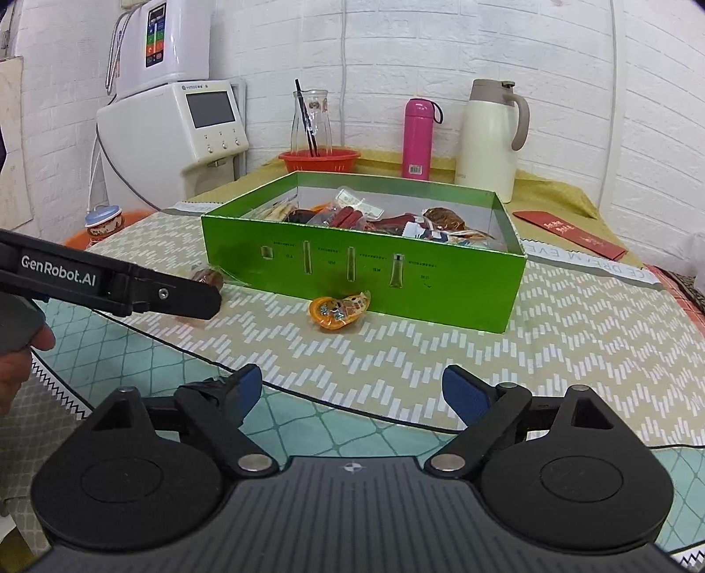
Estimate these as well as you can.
Is it the case that the spot at pixel (452, 320) lies farther from the camera than the spot at pixel (278, 453)?
a. No
b. Yes

b

What's the distance from my viewpoint to the spot at pixel (123, 360)?
a. 8.2 in
b. 3.2 in
c. 2.0 in
d. 5.1 in

a

Camera distance of the spot at pixel (144, 168)?
a. 28.4 in
b. 46.2 in

a

Next, the distance between the spot at pixel (278, 453) and the spot at pixel (168, 132).
a. 31.2 in
b. 15.7 in

a

Distance, the spot at pixel (144, 168) to the spot at pixel (452, 320)?
a. 140.9 in
b. 16.9 in
c. 69.5 in
d. 34.3 in

d

